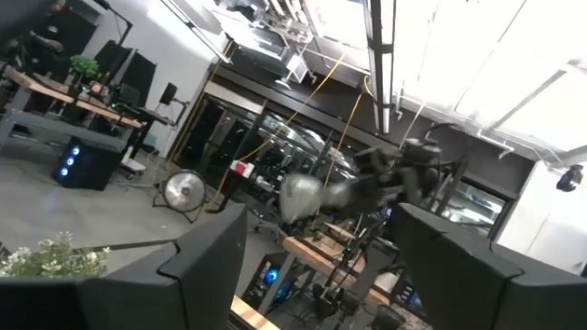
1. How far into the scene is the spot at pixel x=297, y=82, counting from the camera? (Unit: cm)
~437.5 cm
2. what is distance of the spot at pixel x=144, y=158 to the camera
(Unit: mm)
~4707 mm
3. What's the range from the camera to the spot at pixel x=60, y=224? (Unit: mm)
~2457 mm
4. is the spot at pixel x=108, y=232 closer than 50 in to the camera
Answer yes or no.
No
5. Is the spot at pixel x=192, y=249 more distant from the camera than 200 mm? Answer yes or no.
No
